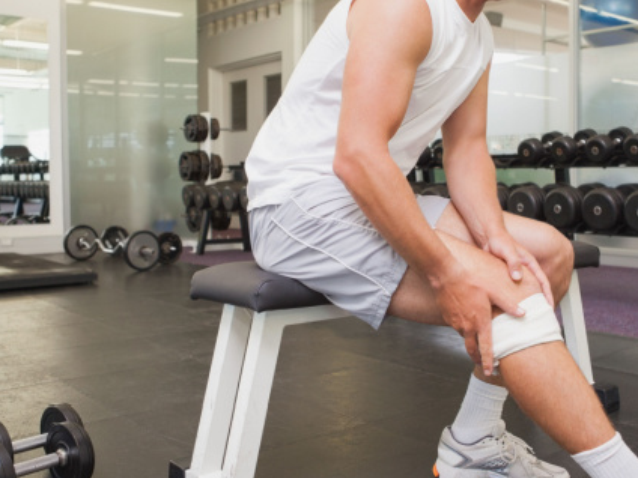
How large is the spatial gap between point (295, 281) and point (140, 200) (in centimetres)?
558

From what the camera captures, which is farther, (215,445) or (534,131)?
(534,131)

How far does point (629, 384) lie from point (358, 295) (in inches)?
50.2

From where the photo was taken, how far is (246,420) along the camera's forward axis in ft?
4.04

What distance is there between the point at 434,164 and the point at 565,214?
1187 mm

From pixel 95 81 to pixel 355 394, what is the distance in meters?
5.01

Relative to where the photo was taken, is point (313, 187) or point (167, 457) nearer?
point (313, 187)

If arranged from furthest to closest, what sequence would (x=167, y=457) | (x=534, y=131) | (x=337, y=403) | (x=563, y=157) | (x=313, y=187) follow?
(x=534, y=131) → (x=563, y=157) → (x=337, y=403) → (x=167, y=457) → (x=313, y=187)

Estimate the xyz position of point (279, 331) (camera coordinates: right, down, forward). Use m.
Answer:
(-0.06, 0.15, 1.25)

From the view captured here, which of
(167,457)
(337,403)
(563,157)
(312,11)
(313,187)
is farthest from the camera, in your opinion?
(312,11)

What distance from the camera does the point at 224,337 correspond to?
1.32m

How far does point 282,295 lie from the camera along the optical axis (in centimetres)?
120

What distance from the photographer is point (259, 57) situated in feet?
26.6

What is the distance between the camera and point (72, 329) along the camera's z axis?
3.11m

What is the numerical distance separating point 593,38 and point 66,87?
409 centimetres

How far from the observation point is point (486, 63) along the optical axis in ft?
4.14

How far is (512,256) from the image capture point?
113 cm

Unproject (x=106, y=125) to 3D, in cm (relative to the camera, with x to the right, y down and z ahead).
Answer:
(-174, -94, 641)

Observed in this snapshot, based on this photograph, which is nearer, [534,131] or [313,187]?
[313,187]

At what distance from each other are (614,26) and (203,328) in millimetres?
3450

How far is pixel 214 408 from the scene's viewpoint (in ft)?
4.37

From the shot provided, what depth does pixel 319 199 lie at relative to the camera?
1.16 metres

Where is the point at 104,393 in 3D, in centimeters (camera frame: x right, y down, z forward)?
(-58, 42, 216)
